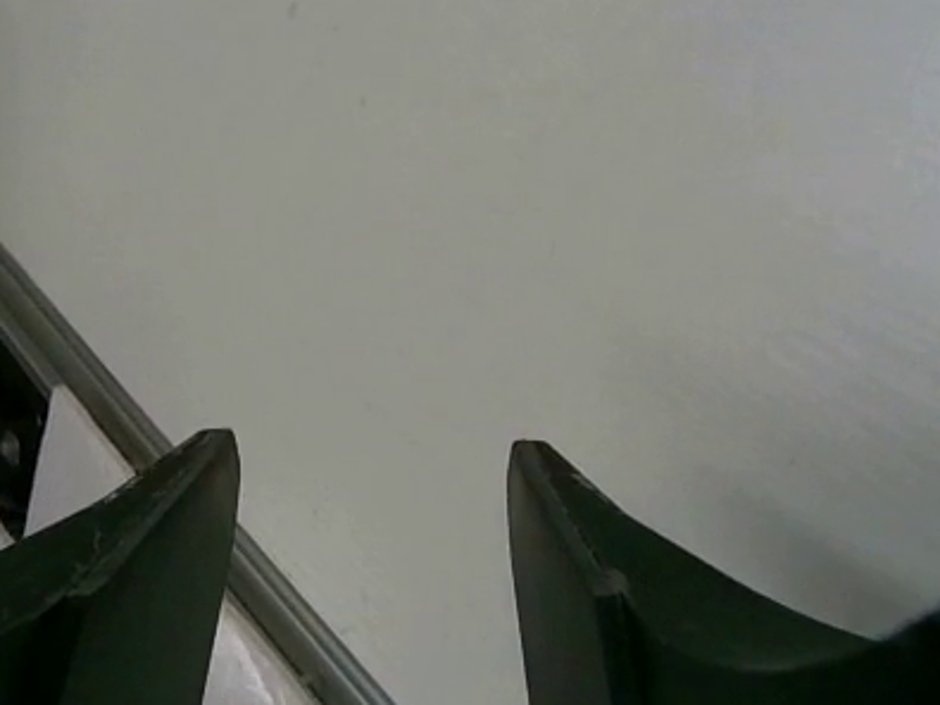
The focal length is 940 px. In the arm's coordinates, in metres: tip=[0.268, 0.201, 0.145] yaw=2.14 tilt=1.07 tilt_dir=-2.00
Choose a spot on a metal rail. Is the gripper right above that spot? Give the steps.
Metal rail: at (270, 599)
Going straight down, the gripper lands at: (735, 406)
Error right in the image ≈ -0.203 m
Error up in the image ≈ -0.098 m
Image right, in the arm's axes = (cos(yaw), sin(yaw)) = (cos(2.14), sin(2.14)) = (-0.539, 0.842)
Image up, in the arm's axes = (-sin(yaw), cos(yaw)) = (-0.842, -0.539)
Move = error right × image right + error up × image up = -0.203 × (-0.539, 0.842) + (-0.098) × (-0.842, -0.539) = (0.192, -0.118) m
Goal = tip + move = (0.268, 0.201) + (0.192, -0.118) = (0.460, 0.083) m
Distance to move = √(0.192² + (-0.118)²) = 0.225 m
Lined up (within 0.02 m)? 0.225 ≥ 0.02, so no
